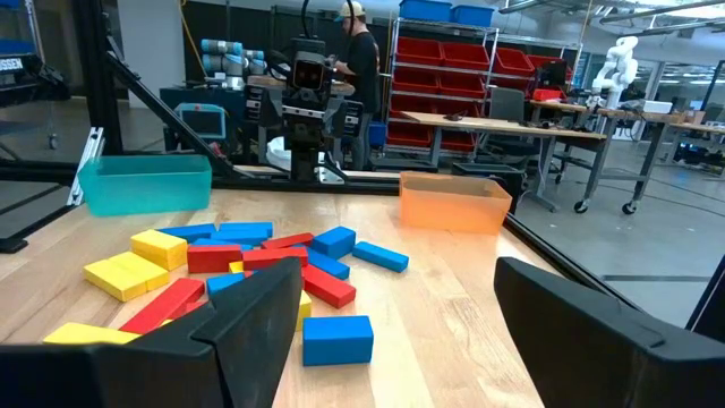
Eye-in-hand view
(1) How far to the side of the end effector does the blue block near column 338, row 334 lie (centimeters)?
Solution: Maybe 3.3 cm left.
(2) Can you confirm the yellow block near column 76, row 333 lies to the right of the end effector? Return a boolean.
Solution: false
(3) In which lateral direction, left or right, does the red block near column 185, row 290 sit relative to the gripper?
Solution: Left, that's it.
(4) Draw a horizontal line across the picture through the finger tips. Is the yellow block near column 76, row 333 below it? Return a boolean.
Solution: True.
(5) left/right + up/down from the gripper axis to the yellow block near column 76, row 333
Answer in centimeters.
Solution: It's 25.2 cm left and 15.1 cm down in the gripper's frame.
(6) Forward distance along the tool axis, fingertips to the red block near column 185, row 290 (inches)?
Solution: 8.9 in forward.
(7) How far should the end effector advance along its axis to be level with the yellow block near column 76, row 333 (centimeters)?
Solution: 15.1 cm in the pointing direction.
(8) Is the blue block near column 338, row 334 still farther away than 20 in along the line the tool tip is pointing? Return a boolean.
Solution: false
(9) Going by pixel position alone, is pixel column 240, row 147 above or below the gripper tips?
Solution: Pixel column 240, row 147 appears above the gripper tips in the shot.
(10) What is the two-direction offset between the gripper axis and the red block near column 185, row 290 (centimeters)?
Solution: To line the gripper up with the red block near column 185, row 290 in its own frame, it should move 19.5 cm left and 15.8 cm down.
